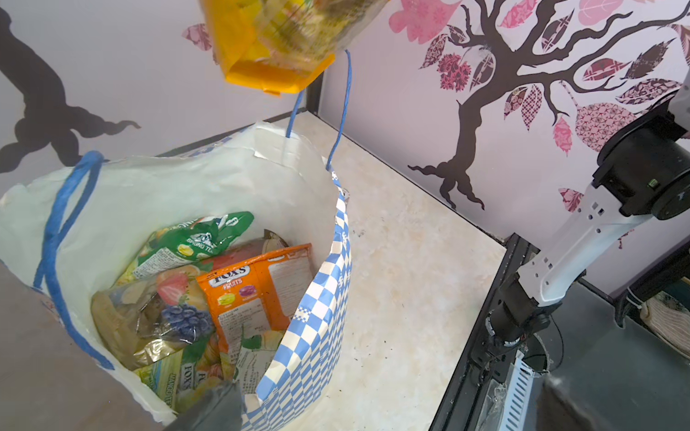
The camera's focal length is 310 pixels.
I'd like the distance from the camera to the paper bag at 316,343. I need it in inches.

The distance between the lens and the paper bag at 316,343 is 9.8 in.

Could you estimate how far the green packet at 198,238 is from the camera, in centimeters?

From the viewpoint of this photo, the green packet at 198,238 is 40.8 cm away.

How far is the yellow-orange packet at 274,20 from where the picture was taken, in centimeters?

Measured from the camera, the yellow-orange packet at 274,20 is 16.6 cm away.

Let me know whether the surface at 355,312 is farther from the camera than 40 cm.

yes

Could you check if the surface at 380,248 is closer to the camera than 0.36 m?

no

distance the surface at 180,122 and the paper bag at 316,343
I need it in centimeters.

The Euclidean distance from the surface at 180,122 to the paper bag at 316,343 measures 67.9 cm.

